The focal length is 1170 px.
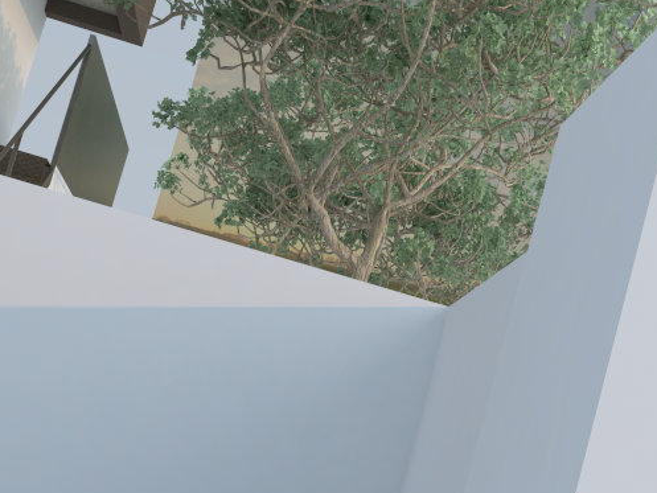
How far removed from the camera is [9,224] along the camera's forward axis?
20.0 feet

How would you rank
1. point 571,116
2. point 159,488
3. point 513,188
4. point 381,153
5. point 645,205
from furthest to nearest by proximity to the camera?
point 513,188 → point 381,153 → point 159,488 → point 571,116 → point 645,205

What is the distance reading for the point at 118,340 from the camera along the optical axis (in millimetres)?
6045

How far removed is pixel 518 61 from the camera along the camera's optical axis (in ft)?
25.8

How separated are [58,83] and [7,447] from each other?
3207 mm

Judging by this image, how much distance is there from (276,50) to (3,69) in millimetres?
3770

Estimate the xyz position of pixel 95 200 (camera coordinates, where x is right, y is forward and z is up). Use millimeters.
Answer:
(-2132, 10959, 408)

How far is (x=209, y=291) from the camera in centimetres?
614

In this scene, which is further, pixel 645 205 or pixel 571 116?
pixel 571 116

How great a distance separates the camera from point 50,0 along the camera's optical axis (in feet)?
40.0

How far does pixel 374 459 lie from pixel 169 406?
3.61ft

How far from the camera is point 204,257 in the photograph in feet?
20.2

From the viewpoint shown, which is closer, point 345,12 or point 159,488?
point 159,488

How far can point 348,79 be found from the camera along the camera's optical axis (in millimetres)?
9550

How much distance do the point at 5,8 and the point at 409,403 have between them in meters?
6.41

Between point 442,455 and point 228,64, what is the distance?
16963 mm

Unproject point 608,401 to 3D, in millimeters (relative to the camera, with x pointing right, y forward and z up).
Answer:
(517, 2116, -284)

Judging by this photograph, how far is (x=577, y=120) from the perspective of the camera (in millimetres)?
3046

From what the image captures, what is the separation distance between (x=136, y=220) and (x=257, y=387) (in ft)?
3.51

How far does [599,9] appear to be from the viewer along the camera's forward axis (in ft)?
29.4

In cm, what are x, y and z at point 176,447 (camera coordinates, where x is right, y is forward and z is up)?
(-78, 597, -103)

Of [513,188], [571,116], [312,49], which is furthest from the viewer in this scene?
[513,188]

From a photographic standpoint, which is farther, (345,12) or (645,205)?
(345,12)
